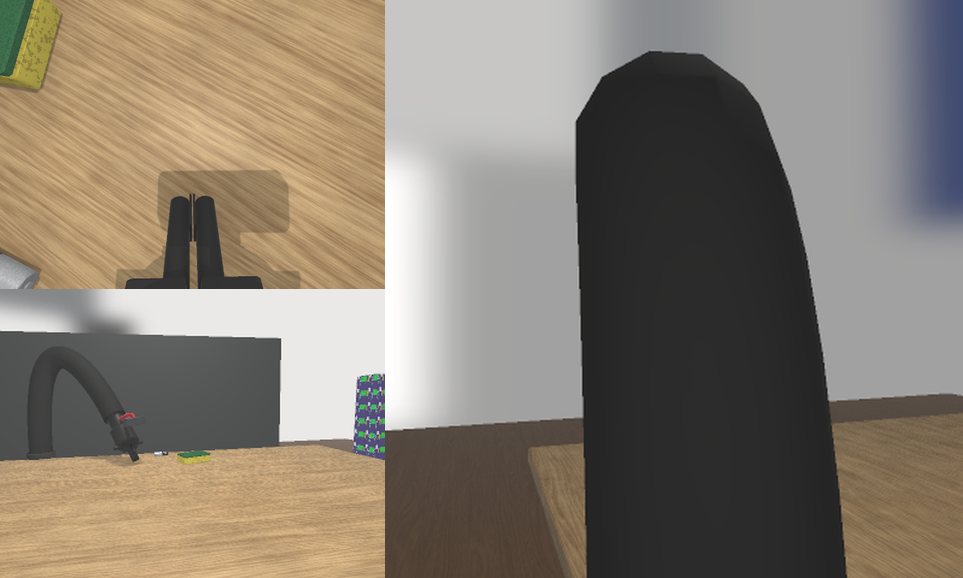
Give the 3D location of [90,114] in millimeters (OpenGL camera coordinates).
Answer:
(-68, 20, -128)

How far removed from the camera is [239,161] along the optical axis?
0.116 meters

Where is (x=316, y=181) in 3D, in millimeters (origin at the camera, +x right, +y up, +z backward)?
(72, -22, -111)

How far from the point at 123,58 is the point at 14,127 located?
0.089 meters

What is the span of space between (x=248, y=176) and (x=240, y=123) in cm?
3.3

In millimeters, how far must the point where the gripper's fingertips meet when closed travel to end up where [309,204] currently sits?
68

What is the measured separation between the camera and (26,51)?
0.387 ft

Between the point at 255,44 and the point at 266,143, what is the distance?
64 millimetres

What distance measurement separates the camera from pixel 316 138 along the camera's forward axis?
11.4 cm

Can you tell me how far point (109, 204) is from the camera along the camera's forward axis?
0.121 m

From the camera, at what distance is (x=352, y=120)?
113mm

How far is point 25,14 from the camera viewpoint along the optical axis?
4.47 inches

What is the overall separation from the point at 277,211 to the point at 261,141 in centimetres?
4.2

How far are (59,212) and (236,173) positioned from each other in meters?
0.116

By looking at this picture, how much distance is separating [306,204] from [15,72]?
0.189 metres

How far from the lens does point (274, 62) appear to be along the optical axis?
0.396 feet

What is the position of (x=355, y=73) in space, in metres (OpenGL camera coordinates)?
(0.098, 0.043, -0.116)

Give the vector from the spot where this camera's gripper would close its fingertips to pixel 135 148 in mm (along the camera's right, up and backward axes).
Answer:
(-36, 30, -16)

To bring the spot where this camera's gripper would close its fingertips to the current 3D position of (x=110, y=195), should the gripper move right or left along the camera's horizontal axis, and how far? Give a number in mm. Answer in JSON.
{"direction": "left", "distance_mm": 52}

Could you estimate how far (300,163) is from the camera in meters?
0.113

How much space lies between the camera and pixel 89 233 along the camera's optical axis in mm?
120
